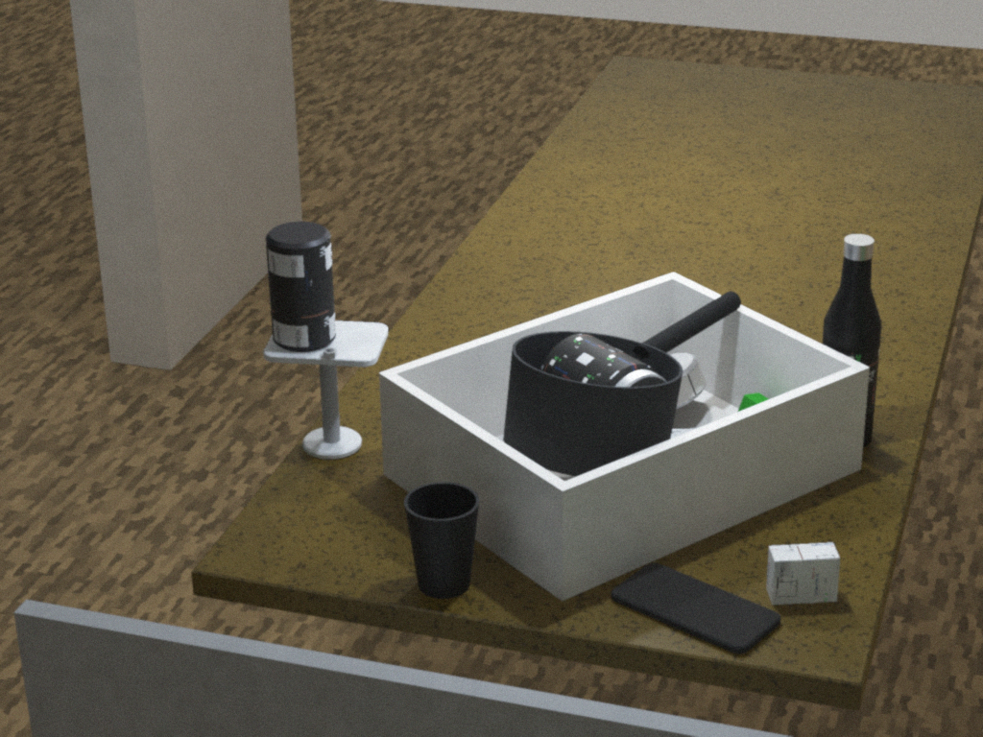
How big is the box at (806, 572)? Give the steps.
Physical size ~ 6.6 cm
Endpoints: (767, 575), (838, 571)
Apparent size = sqrt((838 - 767)**2 + (575 - 571)**2) = 71 px
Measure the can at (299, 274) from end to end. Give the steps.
Physical size ~ 13.4 cm
Endpoints: (297, 221), (304, 352)
Apparent size = sqrt((304 - 297)**2 + (352 - 221)**2) = 131 px
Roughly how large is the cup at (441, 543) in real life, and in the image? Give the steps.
Physical size ~ 10.9 cm
Endpoints: (441, 482), (441, 598)
Apparent size = 598 - 482 = 116 px
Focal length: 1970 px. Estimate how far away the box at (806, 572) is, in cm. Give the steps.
Depth = focal length * physical size / apparent size = 1970 * 6.6 / 71 = 183.1 cm
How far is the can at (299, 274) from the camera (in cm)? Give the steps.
Depth = focal length * physical size / apparent size = 1970 * 13.4 / 131 = 201.5 cm
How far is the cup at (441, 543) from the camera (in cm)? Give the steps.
Depth = focal length * physical size / apparent size = 1970 * 10.9 / 116 = 185.1 cm
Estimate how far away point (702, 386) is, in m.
2.112
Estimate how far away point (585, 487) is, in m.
1.809
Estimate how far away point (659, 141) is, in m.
2.929
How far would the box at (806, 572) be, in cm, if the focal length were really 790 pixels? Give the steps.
Depth = focal length * physical size / apparent size = 790 * 6.6 / 71 = 73.4 cm
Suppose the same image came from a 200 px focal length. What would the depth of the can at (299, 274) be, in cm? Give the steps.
Depth = focal length * physical size / apparent size = 200 * 13.4 / 131 = 20.5 cm
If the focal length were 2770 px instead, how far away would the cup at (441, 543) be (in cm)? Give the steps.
Depth = focal length * physical size / apparent size = 2770 * 10.9 / 116 = 260.3 cm
